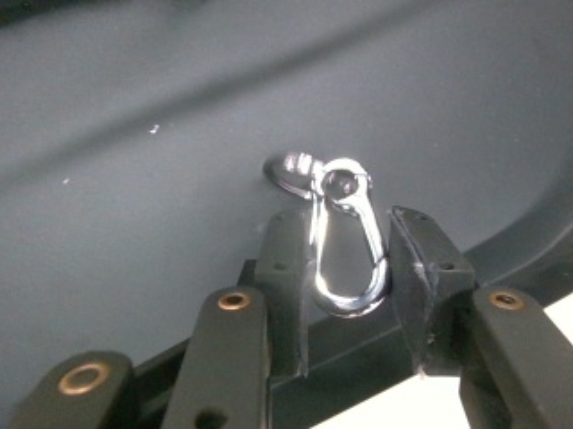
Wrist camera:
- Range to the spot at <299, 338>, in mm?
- Roughly 82 millimeters from the viewpoint.
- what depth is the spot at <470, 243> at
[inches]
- About 5.8 inches.
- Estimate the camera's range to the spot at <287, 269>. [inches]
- Roughly 3.2 inches from the viewpoint.
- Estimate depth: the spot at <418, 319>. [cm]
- It's 8.2 centimeters away.
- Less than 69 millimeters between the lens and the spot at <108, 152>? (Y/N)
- N
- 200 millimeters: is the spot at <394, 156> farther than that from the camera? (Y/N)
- N
